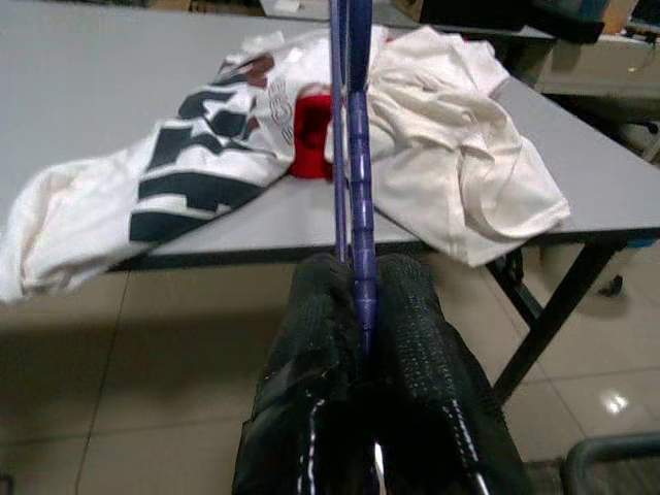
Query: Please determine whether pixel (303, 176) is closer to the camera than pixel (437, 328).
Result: nope
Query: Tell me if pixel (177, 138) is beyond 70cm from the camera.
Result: nope
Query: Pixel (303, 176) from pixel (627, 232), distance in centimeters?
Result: 30.9
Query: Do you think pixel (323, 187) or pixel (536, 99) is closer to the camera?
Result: pixel (323, 187)
